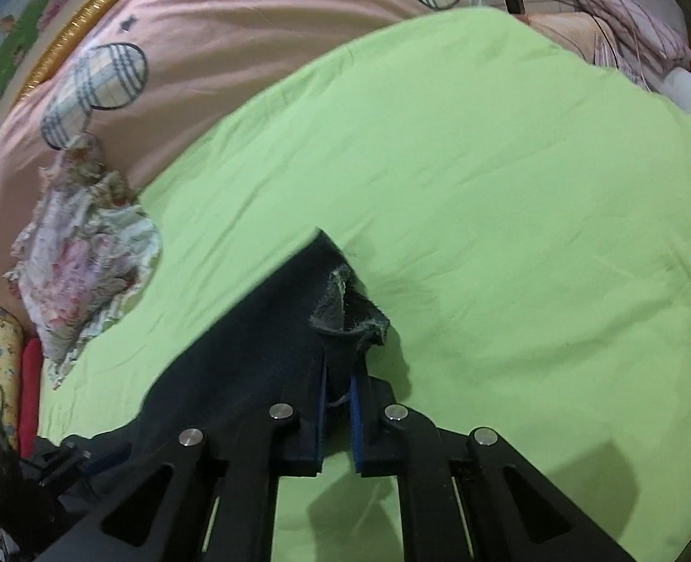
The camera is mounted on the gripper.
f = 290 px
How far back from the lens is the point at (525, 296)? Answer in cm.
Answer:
12.4 centimetres
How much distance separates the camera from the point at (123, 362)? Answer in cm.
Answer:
27.2 centimetres
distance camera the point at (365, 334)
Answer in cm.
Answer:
12.2 centimetres
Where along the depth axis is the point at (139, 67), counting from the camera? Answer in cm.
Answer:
25.7 centimetres
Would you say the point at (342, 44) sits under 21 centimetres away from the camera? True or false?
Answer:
False
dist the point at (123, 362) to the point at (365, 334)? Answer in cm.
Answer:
32.5 centimetres
